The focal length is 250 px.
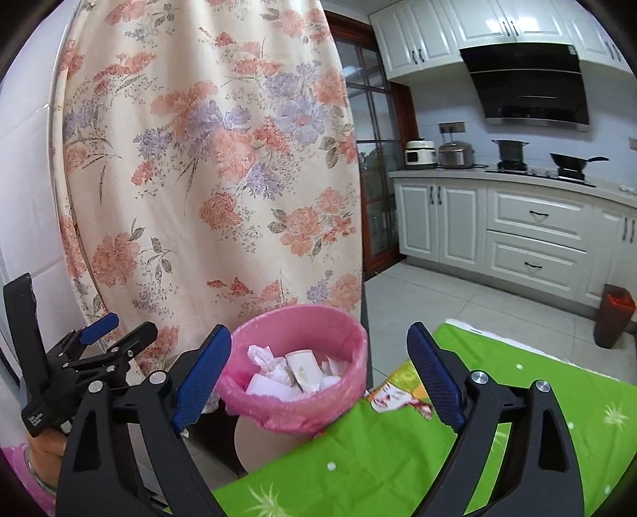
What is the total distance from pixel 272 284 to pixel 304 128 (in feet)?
1.157

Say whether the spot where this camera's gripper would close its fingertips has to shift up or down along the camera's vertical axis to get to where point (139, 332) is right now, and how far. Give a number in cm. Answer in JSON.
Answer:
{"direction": "down", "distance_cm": 2.0}

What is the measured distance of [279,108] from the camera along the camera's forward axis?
0.452 m

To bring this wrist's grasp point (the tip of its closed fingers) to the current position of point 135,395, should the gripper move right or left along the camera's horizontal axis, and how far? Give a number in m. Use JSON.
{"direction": "left", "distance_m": 0.065}

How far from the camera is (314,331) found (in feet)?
1.523

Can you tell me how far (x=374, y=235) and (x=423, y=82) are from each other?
1.507 meters

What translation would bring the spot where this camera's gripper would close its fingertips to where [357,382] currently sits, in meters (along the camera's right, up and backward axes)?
(0.049, -0.125, -0.172)

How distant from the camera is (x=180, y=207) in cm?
39.8

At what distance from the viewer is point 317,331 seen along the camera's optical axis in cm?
46.3

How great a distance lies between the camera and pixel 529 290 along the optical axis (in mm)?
1163

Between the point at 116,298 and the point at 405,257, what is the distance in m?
2.158

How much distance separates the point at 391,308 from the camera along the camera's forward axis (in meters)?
1.545

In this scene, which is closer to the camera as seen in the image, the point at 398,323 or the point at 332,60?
the point at 332,60

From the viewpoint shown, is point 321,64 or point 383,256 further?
point 383,256

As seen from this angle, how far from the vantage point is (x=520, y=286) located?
1.221 metres

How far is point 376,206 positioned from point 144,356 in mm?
1988

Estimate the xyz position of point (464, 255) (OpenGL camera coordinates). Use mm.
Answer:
(1023, 50, -1519)

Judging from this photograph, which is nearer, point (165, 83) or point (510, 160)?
point (165, 83)

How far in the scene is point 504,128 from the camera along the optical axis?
1268mm

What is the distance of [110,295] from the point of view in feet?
1.068

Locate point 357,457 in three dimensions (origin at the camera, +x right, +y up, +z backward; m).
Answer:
(0.046, -0.240, -0.230)

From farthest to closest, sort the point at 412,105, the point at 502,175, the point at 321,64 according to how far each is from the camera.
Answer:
the point at 412,105 → the point at 502,175 → the point at 321,64

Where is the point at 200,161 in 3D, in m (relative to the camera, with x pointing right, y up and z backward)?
(-0.215, 0.182, -0.377)

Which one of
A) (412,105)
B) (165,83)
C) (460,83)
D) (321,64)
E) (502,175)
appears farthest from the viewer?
(412,105)

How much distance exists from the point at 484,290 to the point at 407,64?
1.826m

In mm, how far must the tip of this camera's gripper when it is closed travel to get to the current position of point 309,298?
474

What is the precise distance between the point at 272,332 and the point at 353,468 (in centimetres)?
29.7
